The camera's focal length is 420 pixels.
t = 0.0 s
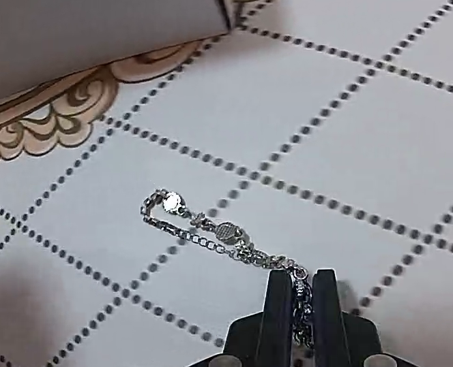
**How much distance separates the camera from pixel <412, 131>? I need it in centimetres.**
13.4

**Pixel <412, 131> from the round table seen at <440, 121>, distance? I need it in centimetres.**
1.1

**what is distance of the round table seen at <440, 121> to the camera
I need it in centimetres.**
13.2

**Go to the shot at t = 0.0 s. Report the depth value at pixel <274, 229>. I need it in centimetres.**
13.8

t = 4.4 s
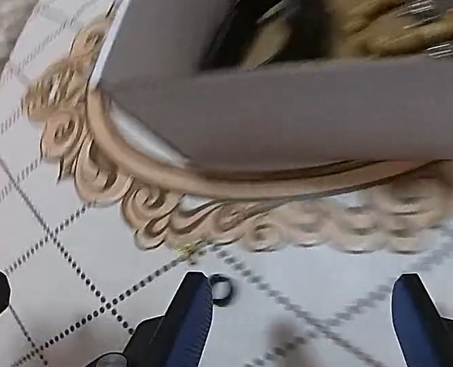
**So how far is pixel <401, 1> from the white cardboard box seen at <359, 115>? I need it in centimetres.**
9.0

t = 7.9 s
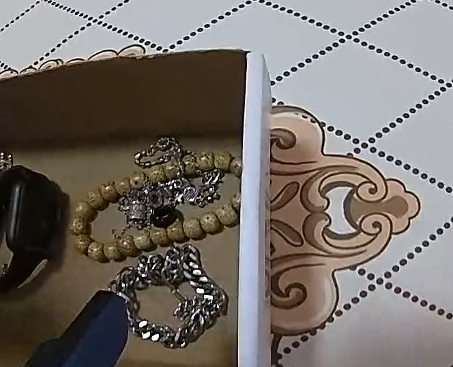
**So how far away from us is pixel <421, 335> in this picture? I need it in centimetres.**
16.8

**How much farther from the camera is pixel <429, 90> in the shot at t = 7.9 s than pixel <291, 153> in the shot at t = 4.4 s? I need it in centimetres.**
3.4

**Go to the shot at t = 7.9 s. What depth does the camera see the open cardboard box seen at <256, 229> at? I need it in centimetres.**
12.5

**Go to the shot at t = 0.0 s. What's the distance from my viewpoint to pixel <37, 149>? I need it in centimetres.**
17.7

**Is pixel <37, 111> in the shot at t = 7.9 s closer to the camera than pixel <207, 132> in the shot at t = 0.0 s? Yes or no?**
no

